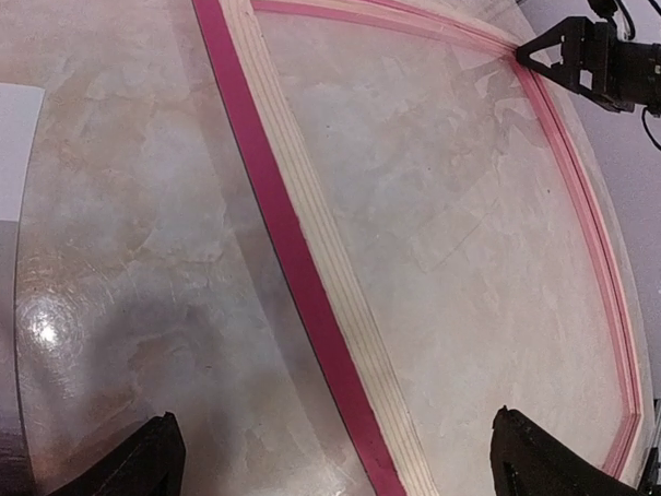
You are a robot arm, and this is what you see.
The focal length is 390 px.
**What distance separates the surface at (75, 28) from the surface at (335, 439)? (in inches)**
around 7.1 in

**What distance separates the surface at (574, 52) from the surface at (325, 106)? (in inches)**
around 9.7 in

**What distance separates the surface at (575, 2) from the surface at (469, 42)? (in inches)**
around 15.1 in

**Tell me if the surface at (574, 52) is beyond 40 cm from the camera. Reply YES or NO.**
NO

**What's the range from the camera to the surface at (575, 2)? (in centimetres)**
around 43.9 cm

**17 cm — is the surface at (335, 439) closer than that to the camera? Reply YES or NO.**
YES

